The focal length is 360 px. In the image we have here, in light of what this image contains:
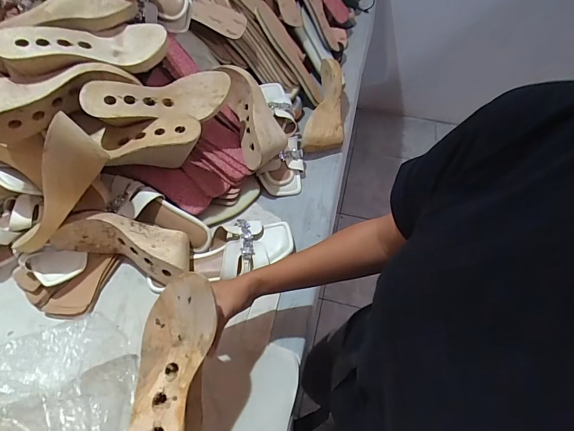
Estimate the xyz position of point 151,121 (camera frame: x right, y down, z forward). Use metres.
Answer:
(-0.214, -0.150, 0.573)

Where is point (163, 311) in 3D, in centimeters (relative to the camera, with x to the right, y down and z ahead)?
(-14.5, 11.3, 42.4)

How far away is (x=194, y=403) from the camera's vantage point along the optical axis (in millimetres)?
437

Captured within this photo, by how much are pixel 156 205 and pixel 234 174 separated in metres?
0.147

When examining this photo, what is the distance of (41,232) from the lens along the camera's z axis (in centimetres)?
53.2

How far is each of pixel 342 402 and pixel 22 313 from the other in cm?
50.9

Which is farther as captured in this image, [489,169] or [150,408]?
[150,408]

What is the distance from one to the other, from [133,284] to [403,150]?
1.472 metres

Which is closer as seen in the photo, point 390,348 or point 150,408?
point 390,348

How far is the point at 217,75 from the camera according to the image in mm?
612

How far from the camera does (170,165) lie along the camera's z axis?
0.619 metres

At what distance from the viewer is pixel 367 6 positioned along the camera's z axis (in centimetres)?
103.0

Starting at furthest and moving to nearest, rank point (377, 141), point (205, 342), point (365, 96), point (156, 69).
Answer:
1. point (377, 141)
2. point (365, 96)
3. point (156, 69)
4. point (205, 342)

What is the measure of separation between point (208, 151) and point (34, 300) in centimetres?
37.0

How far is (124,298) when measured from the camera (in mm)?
580

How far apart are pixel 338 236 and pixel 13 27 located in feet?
1.774

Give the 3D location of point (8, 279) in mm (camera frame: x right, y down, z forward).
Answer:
(-460, 105, 597)

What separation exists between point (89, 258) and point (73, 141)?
0.210m

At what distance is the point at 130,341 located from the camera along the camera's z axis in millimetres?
541

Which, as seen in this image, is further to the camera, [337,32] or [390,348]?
[337,32]

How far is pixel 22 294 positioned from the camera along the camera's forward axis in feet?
1.908

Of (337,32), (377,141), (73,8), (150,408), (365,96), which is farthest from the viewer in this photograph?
(377,141)

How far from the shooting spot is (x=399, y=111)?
1.812 meters
